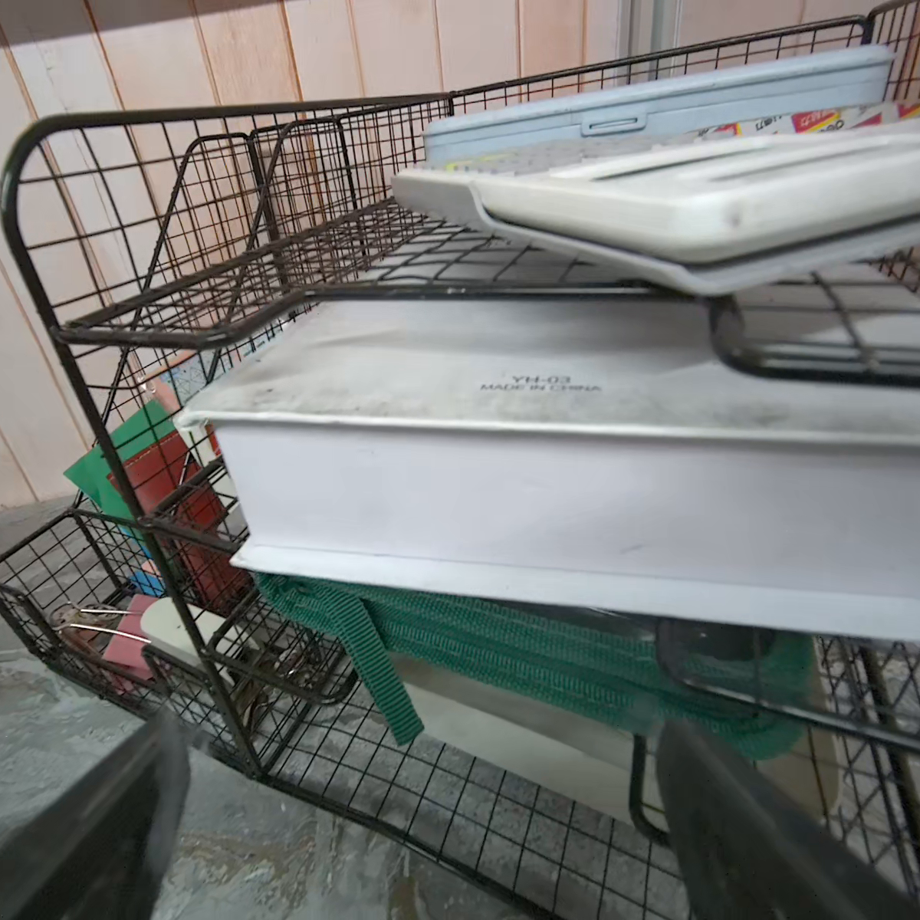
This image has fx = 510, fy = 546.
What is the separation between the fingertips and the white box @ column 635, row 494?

6.3 cm

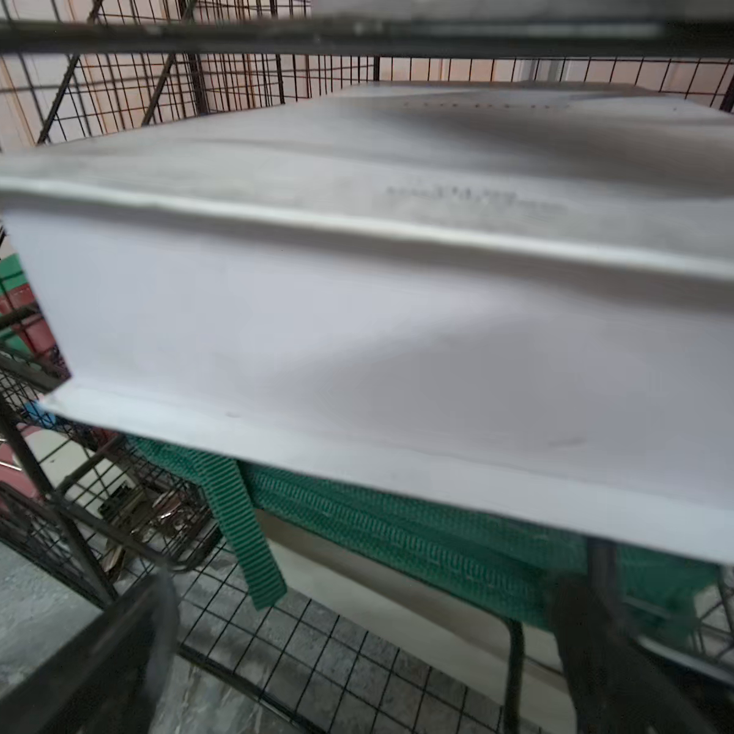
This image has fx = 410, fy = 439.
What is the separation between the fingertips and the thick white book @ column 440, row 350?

6.0 cm

